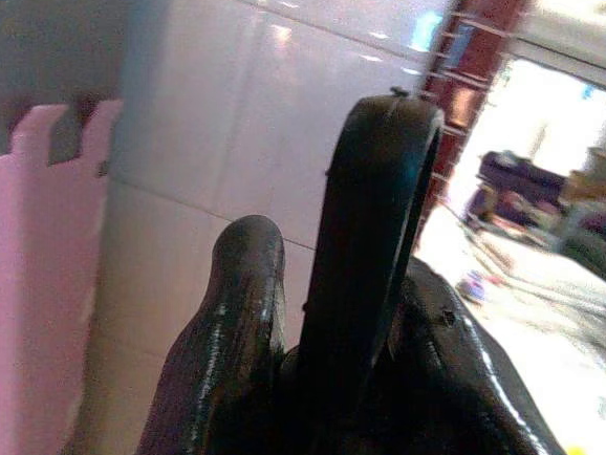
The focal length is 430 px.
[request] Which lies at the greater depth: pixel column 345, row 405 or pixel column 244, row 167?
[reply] Pixel column 244, row 167.
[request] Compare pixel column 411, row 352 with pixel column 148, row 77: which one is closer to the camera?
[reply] Pixel column 411, row 352.
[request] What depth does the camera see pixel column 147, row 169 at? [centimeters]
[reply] 50.7 cm.
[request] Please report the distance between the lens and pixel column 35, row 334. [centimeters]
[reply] 32.1 cm.
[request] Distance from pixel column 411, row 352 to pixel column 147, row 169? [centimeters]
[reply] 49.4 cm.
